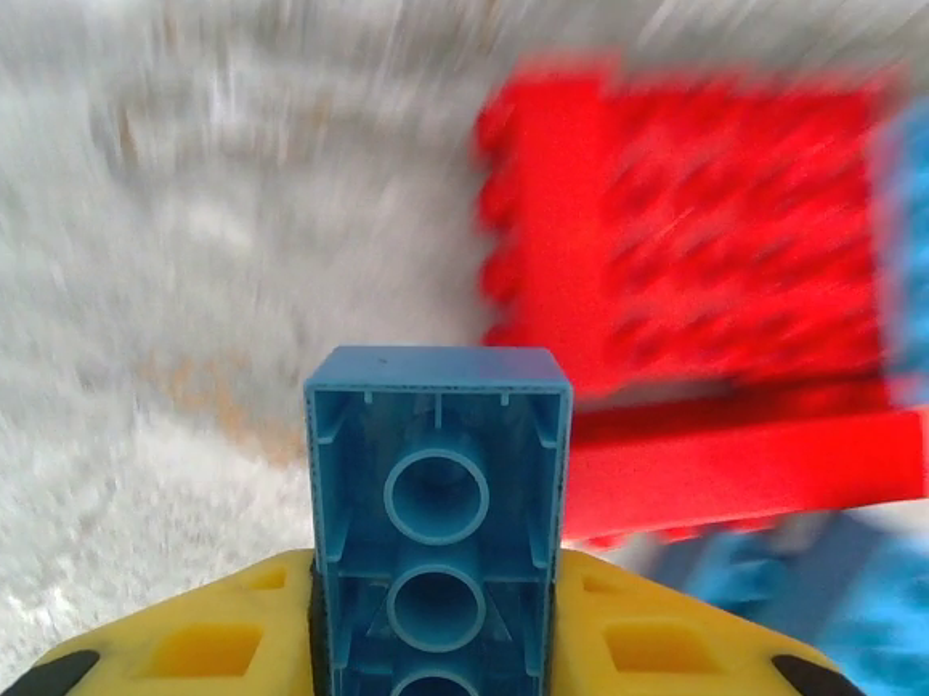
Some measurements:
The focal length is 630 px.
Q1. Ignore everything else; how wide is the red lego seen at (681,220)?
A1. 82 millimeters

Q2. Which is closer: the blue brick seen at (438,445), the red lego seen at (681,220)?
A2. the blue brick

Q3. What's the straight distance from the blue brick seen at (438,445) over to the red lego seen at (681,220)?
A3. 83 millimeters

